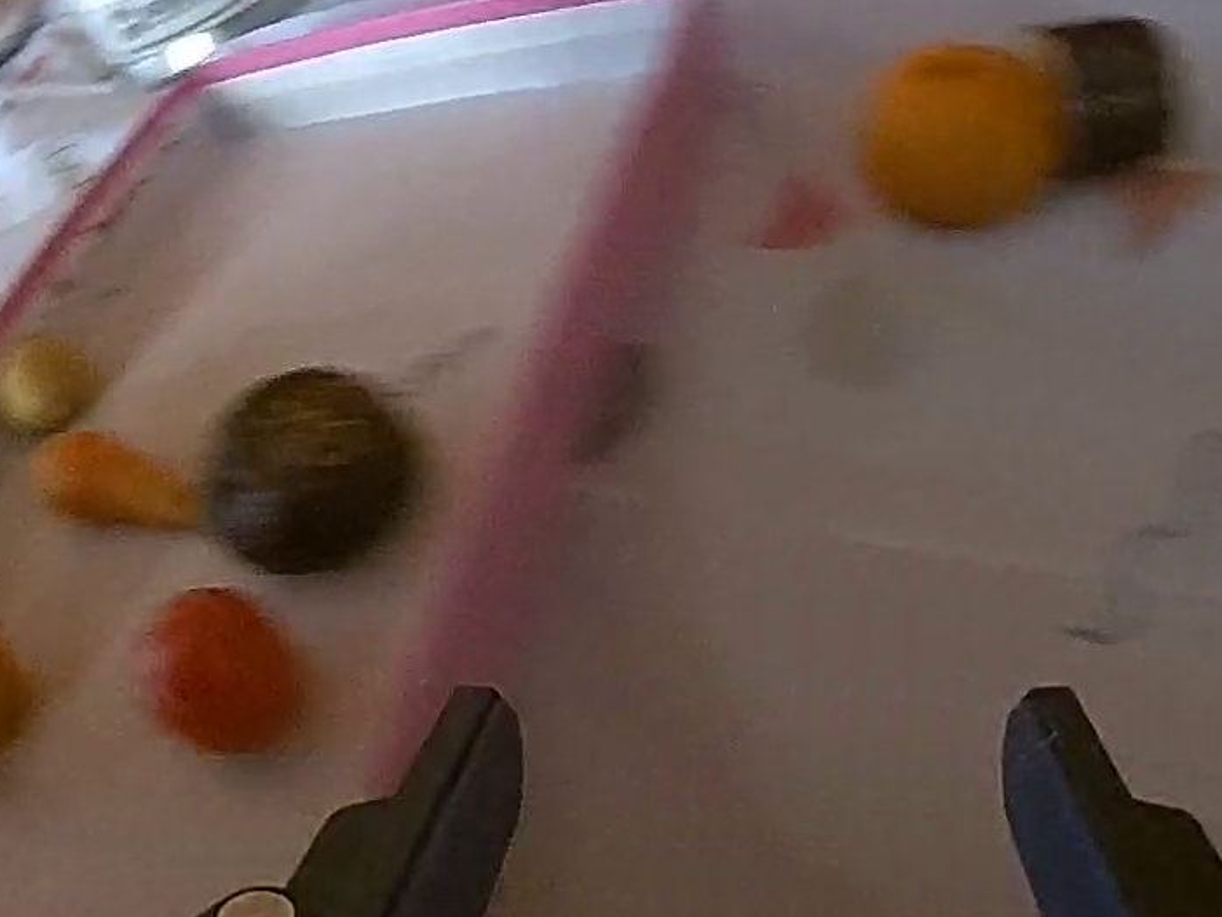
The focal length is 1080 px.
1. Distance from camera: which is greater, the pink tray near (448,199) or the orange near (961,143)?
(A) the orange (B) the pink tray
(B) the pink tray
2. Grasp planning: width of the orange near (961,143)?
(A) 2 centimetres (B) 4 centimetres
(B) 4 centimetres
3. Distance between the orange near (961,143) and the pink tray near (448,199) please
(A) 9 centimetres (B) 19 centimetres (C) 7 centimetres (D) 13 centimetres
(D) 13 centimetres
